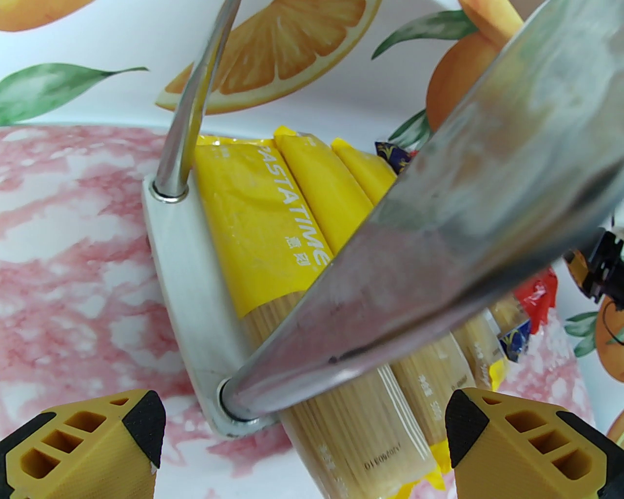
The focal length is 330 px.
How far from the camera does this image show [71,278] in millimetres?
215

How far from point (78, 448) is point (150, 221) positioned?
0.177 meters

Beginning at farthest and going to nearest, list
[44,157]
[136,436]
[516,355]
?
[44,157], [516,355], [136,436]

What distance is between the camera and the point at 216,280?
20.2 centimetres

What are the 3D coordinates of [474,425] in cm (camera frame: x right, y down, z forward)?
(4.8, 4.9, 7.3)

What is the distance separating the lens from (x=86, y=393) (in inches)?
6.81

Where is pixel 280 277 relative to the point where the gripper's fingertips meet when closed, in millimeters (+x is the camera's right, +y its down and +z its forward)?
(-7, -31, 92)

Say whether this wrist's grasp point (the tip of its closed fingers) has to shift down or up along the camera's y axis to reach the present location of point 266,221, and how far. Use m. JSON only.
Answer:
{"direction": "up", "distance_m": 0.065}

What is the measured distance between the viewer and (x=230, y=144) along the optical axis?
9.95 inches

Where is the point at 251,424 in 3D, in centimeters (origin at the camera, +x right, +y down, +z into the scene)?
(-2.7, 9.1, 15.5)

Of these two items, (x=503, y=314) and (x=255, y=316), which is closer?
(x=255, y=316)

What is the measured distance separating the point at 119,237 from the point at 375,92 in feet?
1.305

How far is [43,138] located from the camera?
0.897ft

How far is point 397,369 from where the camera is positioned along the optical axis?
0.595 ft

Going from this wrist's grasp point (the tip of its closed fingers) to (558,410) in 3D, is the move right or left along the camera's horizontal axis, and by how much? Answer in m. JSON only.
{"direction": "right", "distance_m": 0.078}

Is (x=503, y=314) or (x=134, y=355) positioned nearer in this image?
(x=134, y=355)

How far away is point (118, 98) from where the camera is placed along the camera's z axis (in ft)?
1.095

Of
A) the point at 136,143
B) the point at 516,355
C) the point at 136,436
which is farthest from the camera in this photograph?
the point at 136,143

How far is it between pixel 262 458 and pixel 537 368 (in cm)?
47.0

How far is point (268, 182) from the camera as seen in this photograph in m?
0.235

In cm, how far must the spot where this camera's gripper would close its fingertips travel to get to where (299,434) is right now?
6.0

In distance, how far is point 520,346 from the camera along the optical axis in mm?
242

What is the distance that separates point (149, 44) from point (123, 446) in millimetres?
398

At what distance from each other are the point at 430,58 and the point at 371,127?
0.156 m

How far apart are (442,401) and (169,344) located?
19.5cm

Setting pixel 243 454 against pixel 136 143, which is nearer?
pixel 243 454

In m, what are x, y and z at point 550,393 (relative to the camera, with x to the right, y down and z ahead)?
(0.423, 0.243, 0.389)
